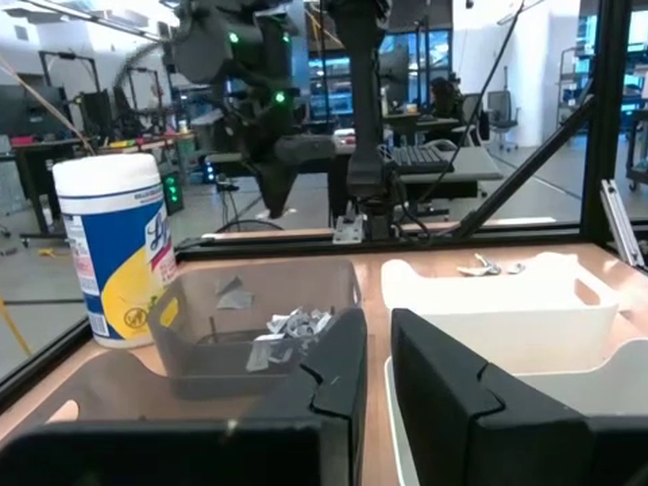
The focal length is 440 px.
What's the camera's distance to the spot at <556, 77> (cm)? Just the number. 391.7
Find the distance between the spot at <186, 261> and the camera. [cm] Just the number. 80.4
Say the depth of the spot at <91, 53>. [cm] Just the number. 472.2
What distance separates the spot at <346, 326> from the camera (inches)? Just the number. 3.7
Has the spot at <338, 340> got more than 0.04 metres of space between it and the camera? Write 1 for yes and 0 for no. 1
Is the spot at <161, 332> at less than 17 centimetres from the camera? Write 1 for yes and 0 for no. 0
